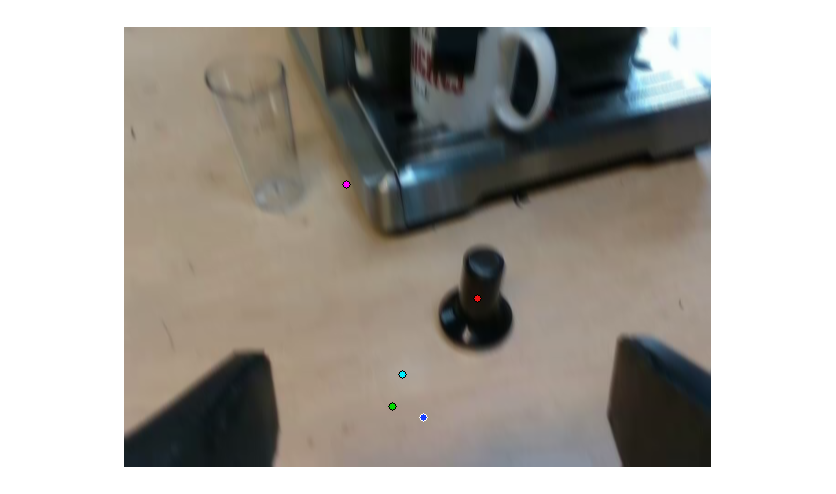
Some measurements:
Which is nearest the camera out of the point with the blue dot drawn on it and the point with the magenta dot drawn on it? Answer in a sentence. I'd say the point with the blue dot drawn on it.
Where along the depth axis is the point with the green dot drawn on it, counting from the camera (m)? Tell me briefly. Approximately 0.341 m.
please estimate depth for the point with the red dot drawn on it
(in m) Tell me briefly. About 0.338 m from the camera.
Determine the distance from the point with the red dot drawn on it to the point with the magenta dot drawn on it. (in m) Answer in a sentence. It's about 0.183 m.
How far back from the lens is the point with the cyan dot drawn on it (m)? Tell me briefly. Roughly 0.354 m from the viewpoint.
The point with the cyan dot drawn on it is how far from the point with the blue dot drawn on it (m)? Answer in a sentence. The distance is about 0.031 m.
